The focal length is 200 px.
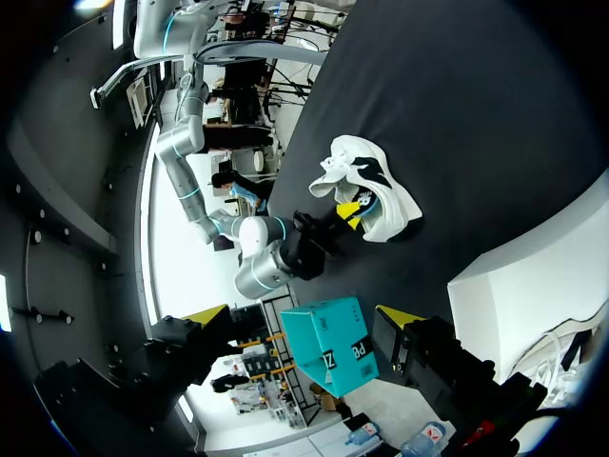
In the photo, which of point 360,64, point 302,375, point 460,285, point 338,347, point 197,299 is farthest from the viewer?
point 302,375

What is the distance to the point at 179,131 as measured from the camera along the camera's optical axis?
0.53 m

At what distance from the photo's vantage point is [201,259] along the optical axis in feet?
10.11

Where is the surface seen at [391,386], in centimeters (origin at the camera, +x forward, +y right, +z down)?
(144.8, 89.7, 154.4)

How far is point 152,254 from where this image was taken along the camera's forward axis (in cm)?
280.3

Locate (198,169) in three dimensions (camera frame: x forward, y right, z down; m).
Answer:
(3.639, -2.173, -1.317)

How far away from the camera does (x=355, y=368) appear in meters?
0.47

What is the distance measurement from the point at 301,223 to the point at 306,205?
1.342 feet

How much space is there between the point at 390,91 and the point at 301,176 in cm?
51.2

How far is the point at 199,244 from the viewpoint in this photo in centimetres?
315.5

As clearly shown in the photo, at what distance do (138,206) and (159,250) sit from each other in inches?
34.95

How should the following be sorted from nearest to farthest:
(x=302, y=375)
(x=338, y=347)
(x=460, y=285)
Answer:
(x=460, y=285), (x=338, y=347), (x=302, y=375)

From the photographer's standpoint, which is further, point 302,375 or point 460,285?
point 302,375

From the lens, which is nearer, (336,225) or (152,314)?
(336,225)

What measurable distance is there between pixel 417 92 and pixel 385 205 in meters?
0.23

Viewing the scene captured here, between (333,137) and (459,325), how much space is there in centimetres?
54.4

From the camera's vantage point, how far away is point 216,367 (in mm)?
2546

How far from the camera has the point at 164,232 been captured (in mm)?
3002

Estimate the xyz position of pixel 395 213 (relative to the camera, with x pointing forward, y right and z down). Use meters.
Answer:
(0.316, 0.158, -0.033)

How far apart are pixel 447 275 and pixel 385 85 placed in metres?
0.40

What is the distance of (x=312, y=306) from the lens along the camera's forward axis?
66.7 centimetres

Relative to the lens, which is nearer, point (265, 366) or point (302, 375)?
point (265, 366)

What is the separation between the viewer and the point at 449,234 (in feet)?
0.92
